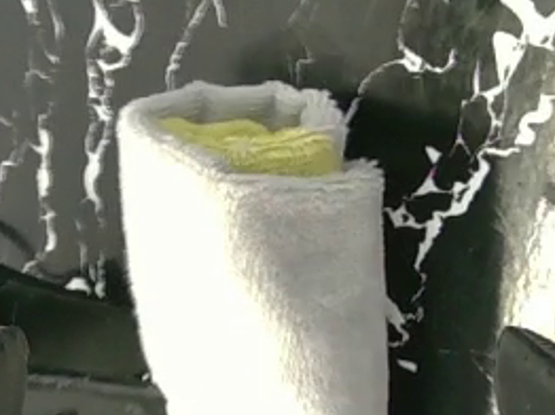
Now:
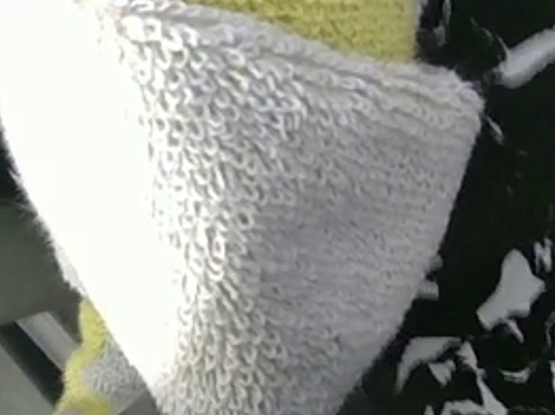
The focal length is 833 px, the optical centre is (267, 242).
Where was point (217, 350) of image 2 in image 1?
moved
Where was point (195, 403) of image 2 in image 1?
moved
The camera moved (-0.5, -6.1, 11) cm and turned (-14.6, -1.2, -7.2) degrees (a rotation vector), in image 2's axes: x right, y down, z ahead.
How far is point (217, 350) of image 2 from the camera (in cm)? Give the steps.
Match in image 1: it moved, so can't triangulate
Depth ≈ 8.9 cm
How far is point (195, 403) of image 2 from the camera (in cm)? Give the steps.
Match in image 1: it moved, so can't triangulate
Depth ≈ 9.1 cm
